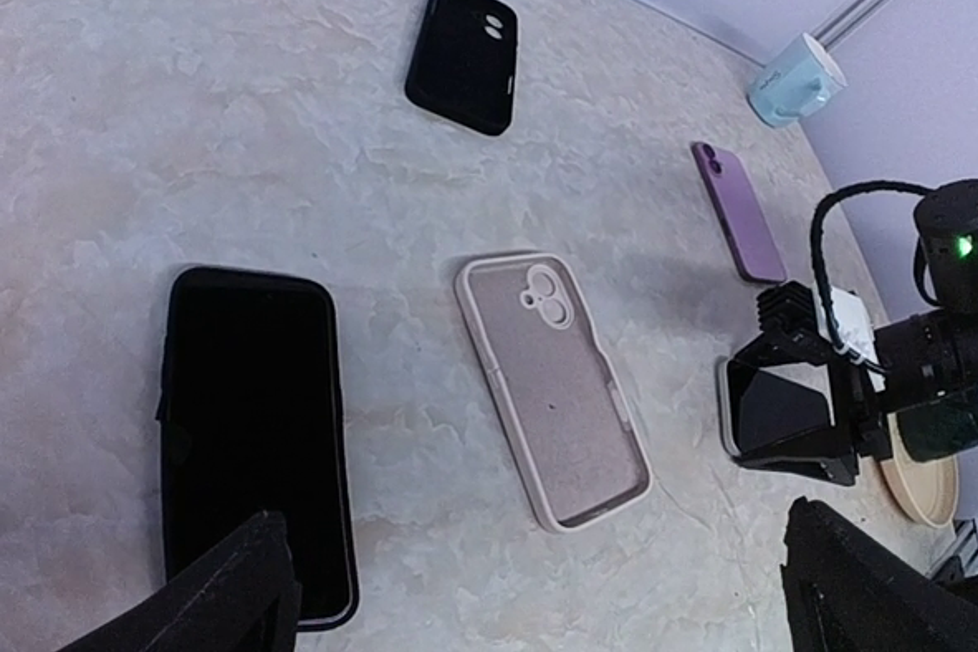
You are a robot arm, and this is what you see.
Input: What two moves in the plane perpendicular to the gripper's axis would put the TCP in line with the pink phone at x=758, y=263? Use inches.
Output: The gripper should go 7.9 inches to the right and 5.3 inches down.
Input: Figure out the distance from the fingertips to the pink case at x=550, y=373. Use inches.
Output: It's 8.7 inches.
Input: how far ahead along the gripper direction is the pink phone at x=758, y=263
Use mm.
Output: Approximately 375 millimetres.
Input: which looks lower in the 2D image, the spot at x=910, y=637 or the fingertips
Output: In the 2D image, the spot at x=910, y=637 appears lower than the fingertips.
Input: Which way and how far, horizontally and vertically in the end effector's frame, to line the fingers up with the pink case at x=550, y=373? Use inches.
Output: The alignment correction needed for the pink case at x=550, y=373 in the gripper frame is 0.4 inches to the right and 4.3 inches down.
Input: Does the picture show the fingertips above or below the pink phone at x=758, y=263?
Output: In the picture, the fingertips are below the pink phone at x=758, y=263.
